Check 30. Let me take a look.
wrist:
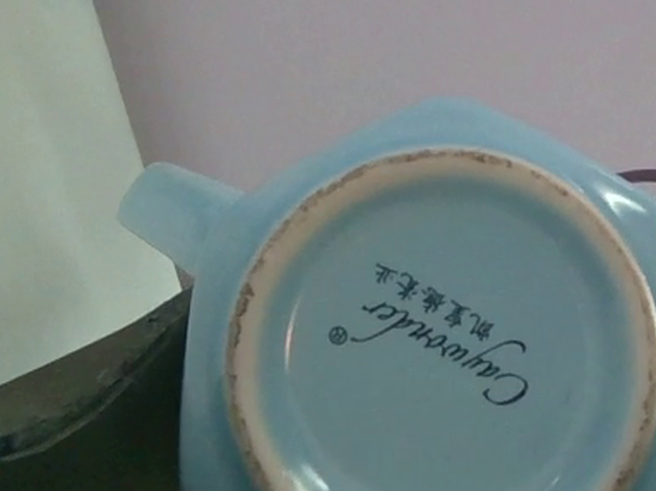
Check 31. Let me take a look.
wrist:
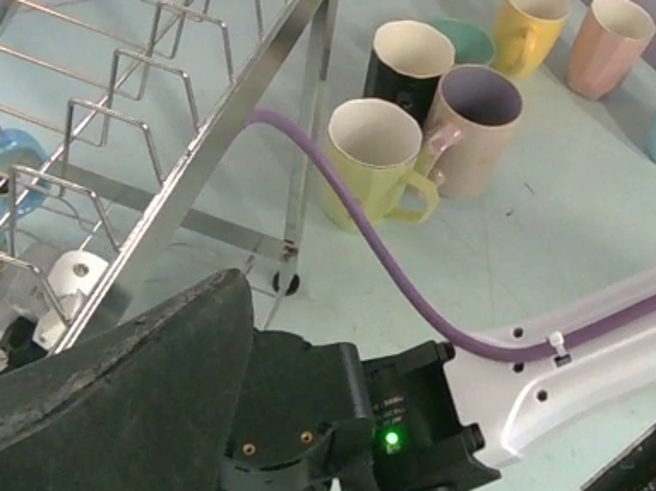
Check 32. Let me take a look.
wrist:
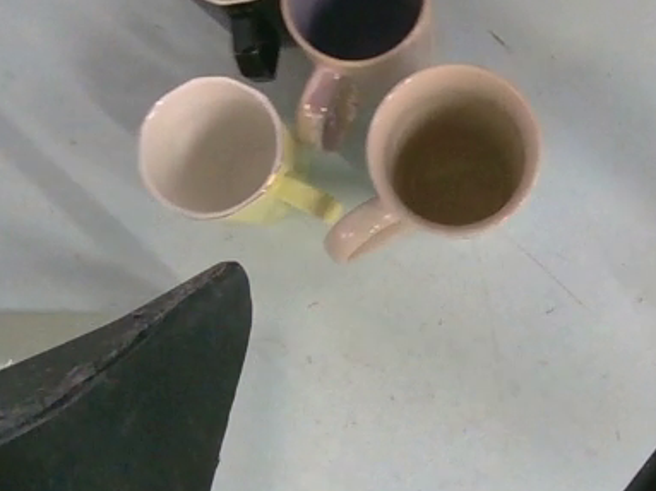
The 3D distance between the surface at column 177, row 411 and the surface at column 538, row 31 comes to 468 mm.
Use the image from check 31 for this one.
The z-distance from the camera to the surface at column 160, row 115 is 768 mm.
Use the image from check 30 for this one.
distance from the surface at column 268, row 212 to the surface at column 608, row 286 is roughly 40 mm
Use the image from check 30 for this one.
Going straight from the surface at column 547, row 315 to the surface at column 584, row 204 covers 13 mm.
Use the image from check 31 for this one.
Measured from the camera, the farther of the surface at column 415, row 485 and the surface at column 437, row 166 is the surface at column 437, row 166.
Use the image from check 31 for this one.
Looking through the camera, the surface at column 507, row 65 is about 857 mm away.
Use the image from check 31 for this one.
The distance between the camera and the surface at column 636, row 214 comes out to 779 mm.
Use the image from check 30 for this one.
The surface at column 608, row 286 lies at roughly 79 mm from the camera.
